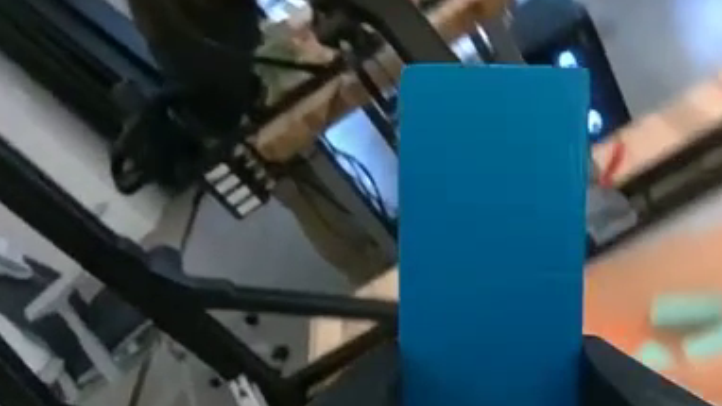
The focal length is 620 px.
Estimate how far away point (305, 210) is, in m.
1.95
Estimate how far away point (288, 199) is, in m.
1.91
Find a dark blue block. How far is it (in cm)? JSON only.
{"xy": [490, 235], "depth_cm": 9.8}
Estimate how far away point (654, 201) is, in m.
0.65
